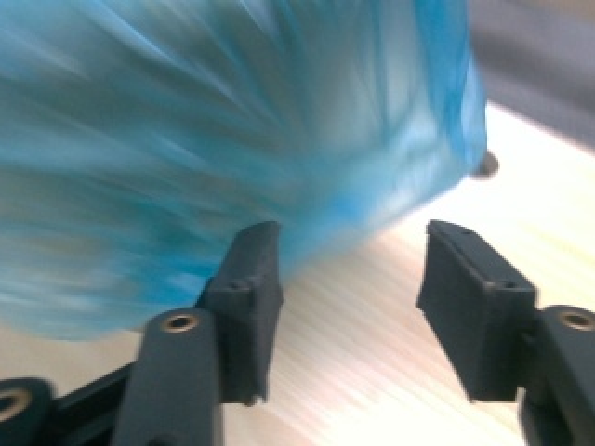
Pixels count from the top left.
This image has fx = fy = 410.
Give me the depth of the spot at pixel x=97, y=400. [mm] Around 62 mm.
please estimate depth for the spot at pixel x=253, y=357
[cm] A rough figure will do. Around 7 cm.
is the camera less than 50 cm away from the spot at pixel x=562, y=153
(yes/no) yes
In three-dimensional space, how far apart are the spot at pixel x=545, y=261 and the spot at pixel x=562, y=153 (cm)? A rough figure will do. approx 13 cm
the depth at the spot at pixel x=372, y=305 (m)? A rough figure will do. Maybe 0.25 m.
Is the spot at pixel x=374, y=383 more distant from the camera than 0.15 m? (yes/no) yes
